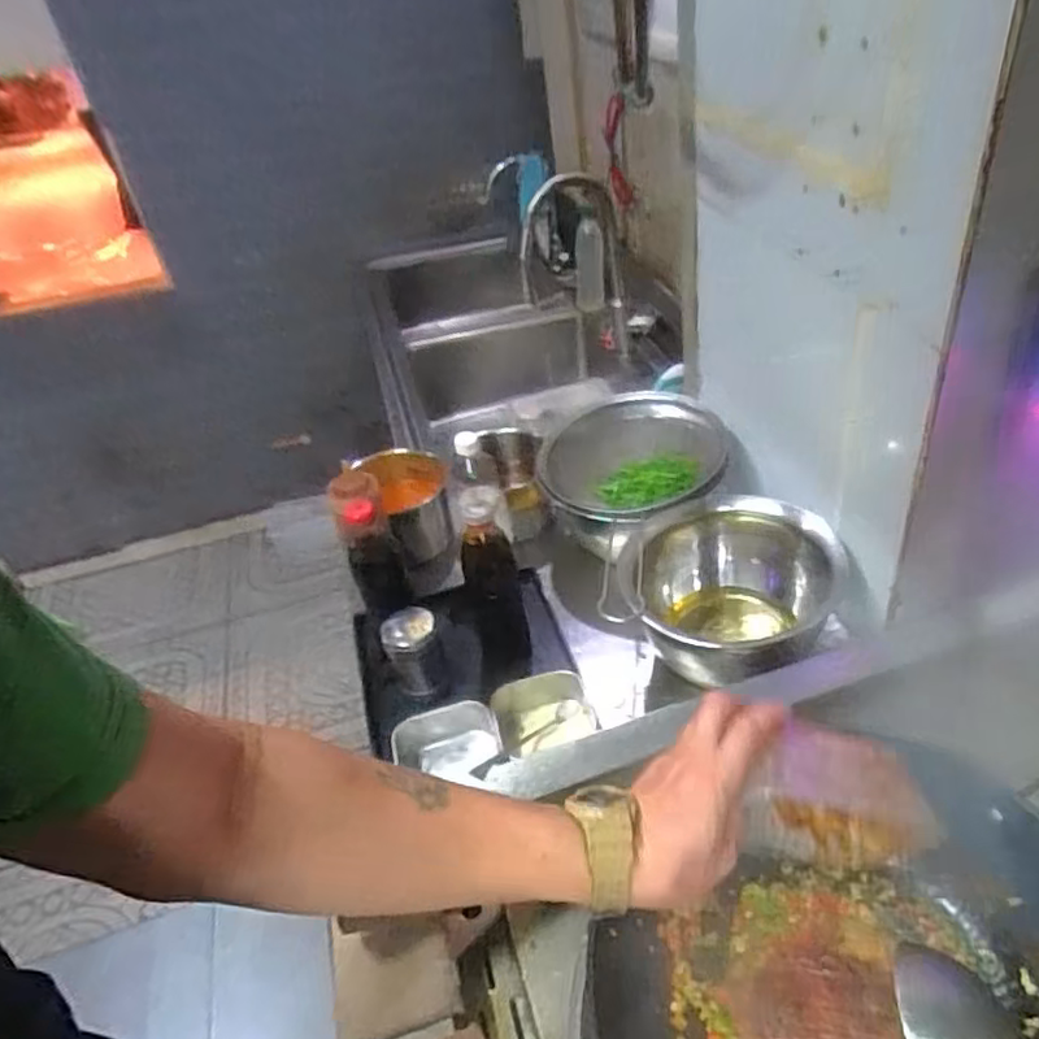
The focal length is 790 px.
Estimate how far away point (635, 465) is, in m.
1.11
